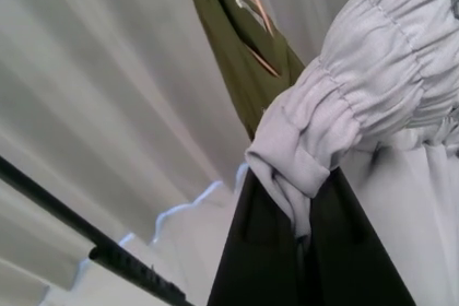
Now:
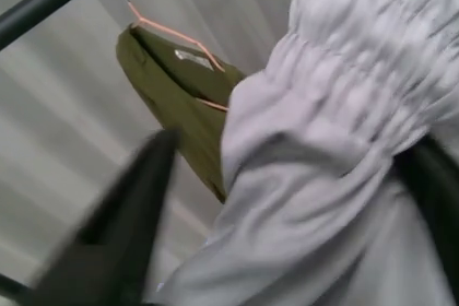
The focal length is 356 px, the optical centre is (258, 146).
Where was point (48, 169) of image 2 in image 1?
[74, 83]
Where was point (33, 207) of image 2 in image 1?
[53, 116]
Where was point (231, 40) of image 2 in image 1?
out of view
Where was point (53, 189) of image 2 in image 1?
[75, 103]
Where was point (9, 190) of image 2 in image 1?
[33, 96]
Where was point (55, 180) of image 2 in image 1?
[78, 95]
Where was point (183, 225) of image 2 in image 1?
[191, 164]
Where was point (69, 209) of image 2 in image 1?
[87, 125]
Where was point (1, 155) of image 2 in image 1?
[31, 60]
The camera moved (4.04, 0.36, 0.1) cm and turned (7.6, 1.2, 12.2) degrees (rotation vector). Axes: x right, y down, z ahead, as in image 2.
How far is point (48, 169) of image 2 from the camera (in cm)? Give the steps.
Match in image 1: (74, 83)
Lens distortion: small
Without the rotation = (74, 83) rotated by (-7.6, -1.2, -12.2) degrees = (62, 171)
Parallax in x = 62 - 48 = 14 px
Pixels from centre = 62 - 258 = -196 px
Depth = (focal length * move right - pixels from centre * move ahead) / parallax = (356 * 4.04 - (-196) * 0.1) / 14 = (1438.24 - (-19.6)) / 14 = 1457.84 / 14 = 104.1 cm
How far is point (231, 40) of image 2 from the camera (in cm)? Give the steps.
Match in image 1: out of view, so can't triangulate
Estimated depth ≈ 118.6 cm
